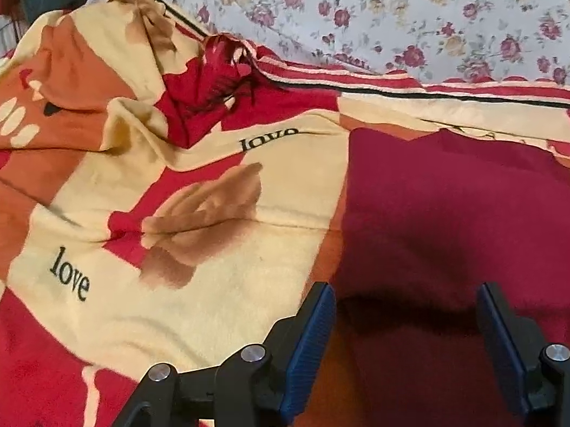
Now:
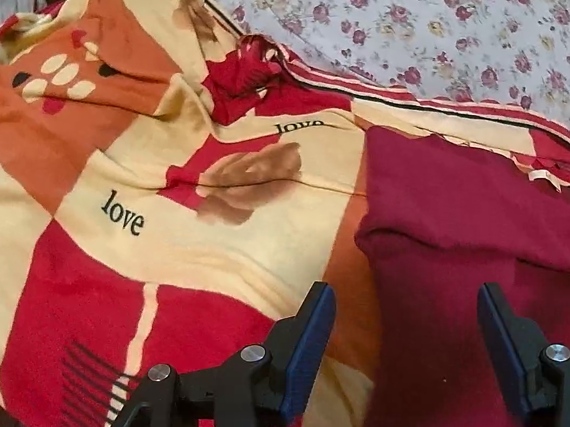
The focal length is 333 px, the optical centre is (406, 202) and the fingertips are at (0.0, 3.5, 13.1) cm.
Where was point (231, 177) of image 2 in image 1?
[178, 220]
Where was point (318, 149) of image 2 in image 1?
[286, 169]
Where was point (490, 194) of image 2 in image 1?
[520, 202]
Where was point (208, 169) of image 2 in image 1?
[157, 211]
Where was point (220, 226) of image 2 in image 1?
[161, 290]
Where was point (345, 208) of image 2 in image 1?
[315, 255]
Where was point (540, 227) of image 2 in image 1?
out of view
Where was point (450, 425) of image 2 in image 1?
out of view
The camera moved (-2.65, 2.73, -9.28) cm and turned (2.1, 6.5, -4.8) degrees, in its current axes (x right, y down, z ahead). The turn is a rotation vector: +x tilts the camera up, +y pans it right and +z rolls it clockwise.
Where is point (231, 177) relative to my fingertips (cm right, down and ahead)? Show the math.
In image 1: (178, 220)
Lens distortion: too large to triangulate
Estimated depth ≈ 26.9 cm
Right of the camera ≈ -15.7 cm
Down from the camera ≈ -2.3 cm
From the fingertips = (right, down, depth) − fingertips = (-15.7, -2.3, 26.9) − (0.0, 3.5, 13.1) = (-15.7, -5.8, 13.8) cm
Between the fingers? no
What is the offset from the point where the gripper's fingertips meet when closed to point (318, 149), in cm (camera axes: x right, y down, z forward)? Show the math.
In image 1: (286, 169)
Lens distortion: small
Without the rotation = (286, 169) rotated by (-2.1, -6.5, 4.8) degrees = (245, 168)
Disparity in x = 245 − 318 = -73 px
Pixels from centre = 245 − 406 = -161 px
Depth = (focal length × move right − pixels from centre × move ahead) / disparity = (333 × (-2.65) − (-161) × (-9.28)) / (-73) = (-882.45 − 1494.08) / (-73) = -2376.53 / (-73) = 32.6 cm
Right of the camera ≈ -9.0 cm
Down from the camera ≈ -5.3 cm
From the fingertips = (right, down, depth) − fingertips = (-9.0, -5.3, 32.6) − (0.0, 3.5, 13.1) = (-9.0, -8.8, 19.5) cm
Between the fingers? no
